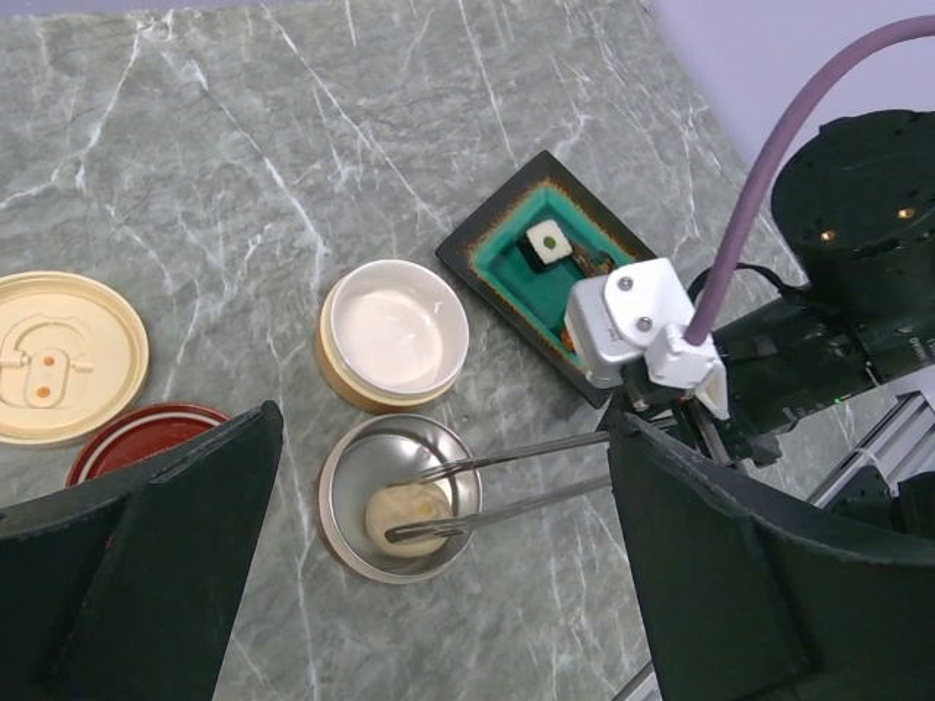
Operator: Which has the larger distance to the camera, the white cube or the bench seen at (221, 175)?
Robot: The white cube
Operator: Does the cream bowl seen at (329, 352) stretch wider than 80mm? Reply YES or NO.
Robot: YES
Operator: What's the range from the camera to the steel bowl seen at (333, 504)?
Robot: 397mm
Operator: How far back from the lens is the cream bowl seen at (329, 352)?
Robot: 413mm
